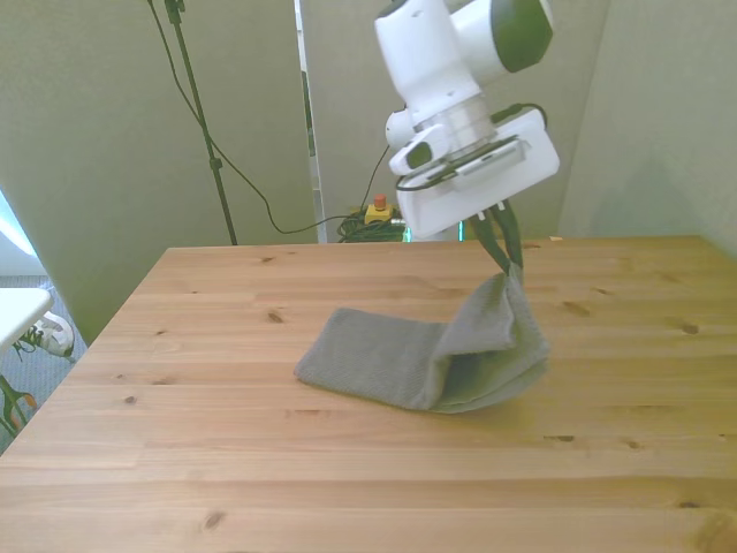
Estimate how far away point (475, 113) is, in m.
0.501
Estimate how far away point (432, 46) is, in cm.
47.8
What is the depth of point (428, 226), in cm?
54.7
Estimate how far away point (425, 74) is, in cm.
48.7
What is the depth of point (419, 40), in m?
0.478
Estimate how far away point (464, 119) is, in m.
0.498
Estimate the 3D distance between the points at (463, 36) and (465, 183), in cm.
17.1
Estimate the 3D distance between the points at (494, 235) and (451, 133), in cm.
14.0
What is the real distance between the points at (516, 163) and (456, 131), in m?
0.091
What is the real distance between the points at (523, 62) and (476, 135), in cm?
11.6
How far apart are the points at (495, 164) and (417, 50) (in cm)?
15.7
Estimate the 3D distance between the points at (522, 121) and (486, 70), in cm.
7.7
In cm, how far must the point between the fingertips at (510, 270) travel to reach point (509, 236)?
4.7
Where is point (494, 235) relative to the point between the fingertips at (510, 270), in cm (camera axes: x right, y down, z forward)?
-2.7, -4.3, -2.4
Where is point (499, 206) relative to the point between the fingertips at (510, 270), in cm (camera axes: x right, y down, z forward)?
-2.4, -7.7, -3.1
